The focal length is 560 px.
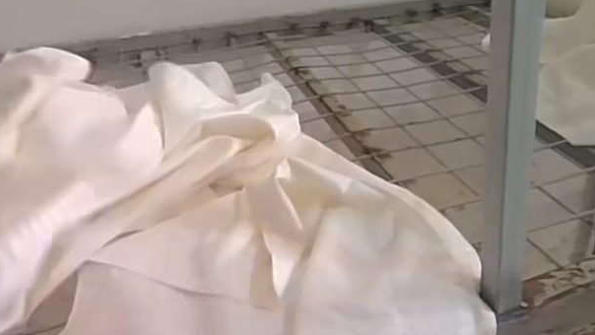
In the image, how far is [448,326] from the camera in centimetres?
34.2

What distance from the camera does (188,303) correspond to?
407 millimetres

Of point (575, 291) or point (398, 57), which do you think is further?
point (398, 57)

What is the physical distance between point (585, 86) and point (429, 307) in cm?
40.2

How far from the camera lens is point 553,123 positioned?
24.18 inches

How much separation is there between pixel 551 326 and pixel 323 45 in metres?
0.73

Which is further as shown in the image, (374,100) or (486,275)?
(374,100)

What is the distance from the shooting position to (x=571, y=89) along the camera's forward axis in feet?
2.02

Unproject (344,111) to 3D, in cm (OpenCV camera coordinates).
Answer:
(6.2, -7.2, 72.8)

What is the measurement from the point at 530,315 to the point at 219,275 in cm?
22.2

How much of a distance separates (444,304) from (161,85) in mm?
399

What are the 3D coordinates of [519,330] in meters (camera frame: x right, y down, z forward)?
(0.149, 0.110, 0.362)

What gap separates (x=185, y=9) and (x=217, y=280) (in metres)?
1.30

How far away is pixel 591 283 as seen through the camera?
0.37m

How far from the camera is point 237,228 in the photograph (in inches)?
18.58

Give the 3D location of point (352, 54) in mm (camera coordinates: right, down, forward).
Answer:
(95, -193, 956)

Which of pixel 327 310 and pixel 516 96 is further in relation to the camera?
pixel 327 310

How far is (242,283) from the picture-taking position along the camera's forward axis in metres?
0.42

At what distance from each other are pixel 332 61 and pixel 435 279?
0.61 m

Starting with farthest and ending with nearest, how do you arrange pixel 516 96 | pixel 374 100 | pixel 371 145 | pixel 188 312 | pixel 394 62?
pixel 394 62, pixel 374 100, pixel 371 145, pixel 188 312, pixel 516 96

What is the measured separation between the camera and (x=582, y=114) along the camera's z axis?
1.945ft

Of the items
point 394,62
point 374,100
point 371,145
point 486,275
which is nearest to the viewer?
point 486,275

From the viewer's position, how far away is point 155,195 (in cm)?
52.6
